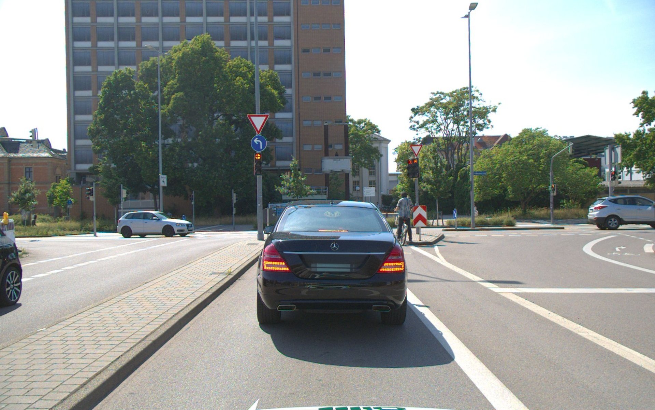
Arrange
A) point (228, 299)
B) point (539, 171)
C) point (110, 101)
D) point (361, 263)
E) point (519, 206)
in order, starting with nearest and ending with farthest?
point (361, 263)
point (228, 299)
point (539, 171)
point (519, 206)
point (110, 101)

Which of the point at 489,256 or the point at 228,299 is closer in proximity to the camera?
the point at 228,299

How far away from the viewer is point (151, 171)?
55.2 m

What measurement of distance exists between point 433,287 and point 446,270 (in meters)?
2.61

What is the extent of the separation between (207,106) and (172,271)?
5000cm

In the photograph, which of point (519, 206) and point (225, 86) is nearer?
point (519, 206)

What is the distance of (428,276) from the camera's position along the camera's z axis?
1152cm

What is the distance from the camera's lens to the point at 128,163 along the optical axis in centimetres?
5961

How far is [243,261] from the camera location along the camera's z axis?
42.6ft

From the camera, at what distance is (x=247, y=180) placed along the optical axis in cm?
6118

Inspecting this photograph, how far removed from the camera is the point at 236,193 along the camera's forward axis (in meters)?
59.6

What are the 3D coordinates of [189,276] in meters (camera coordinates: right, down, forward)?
(-2.69, 1.34, 10.33)

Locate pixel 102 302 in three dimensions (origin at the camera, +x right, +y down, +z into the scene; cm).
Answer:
(-323, 134, 771)

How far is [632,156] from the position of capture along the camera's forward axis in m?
56.9

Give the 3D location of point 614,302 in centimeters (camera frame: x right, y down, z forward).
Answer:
(439, 150, 859)

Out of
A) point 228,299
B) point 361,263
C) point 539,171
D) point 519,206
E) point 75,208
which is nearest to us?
point 361,263

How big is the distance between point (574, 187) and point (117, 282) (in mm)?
49645

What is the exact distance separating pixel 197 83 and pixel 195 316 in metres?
54.5

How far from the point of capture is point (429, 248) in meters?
18.3

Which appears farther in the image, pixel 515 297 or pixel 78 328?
pixel 515 297

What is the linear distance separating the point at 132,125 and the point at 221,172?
10333 millimetres

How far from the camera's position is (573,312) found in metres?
7.83

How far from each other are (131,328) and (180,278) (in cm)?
399
